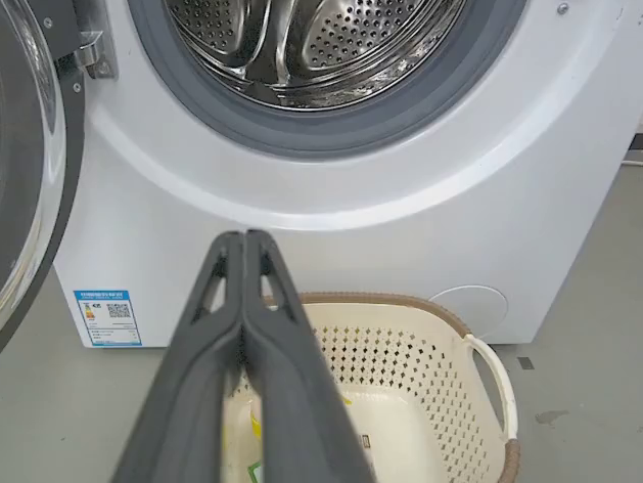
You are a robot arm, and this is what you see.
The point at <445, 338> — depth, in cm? It's 58.2 centimeters away.
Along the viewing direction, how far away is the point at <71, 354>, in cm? 67.5 centimeters from the camera.
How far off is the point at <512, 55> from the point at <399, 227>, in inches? Around 7.8 inches, point to point.
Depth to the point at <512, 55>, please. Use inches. Its depth is about 18.2 inches.
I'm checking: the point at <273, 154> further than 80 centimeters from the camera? nope
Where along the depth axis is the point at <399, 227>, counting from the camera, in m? Close to 0.551 meters.
